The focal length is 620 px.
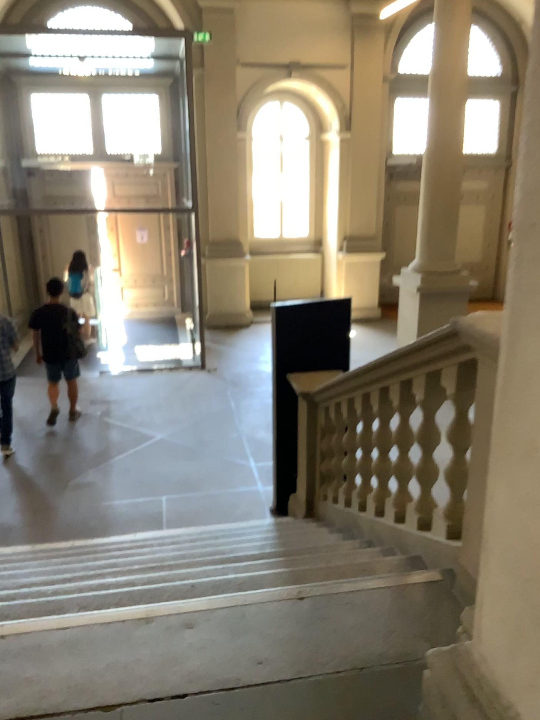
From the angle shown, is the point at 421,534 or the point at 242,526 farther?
the point at 242,526

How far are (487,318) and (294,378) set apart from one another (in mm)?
2754

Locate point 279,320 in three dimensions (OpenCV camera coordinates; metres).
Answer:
(0.08, -0.31, 4.93)

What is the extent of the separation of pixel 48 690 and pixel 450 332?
5.83 ft

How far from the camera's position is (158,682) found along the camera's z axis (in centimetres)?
188

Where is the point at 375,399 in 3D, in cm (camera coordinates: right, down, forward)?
(57, 21, 334)

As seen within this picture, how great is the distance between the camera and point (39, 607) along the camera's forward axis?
2427mm

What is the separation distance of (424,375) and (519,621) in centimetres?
141

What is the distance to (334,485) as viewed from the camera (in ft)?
14.0

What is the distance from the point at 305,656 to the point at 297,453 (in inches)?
114

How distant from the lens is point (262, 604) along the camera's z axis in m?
2.22

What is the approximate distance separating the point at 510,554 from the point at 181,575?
1.78m

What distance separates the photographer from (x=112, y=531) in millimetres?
4498

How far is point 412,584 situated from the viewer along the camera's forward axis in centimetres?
232

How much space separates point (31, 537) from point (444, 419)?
10.3 ft

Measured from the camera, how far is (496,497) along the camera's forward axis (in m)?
1.45

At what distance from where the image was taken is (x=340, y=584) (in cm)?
235

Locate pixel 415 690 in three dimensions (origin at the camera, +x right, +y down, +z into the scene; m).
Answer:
(0.43, 0.97, 1.82)

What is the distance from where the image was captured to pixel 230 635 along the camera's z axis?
2.07 m
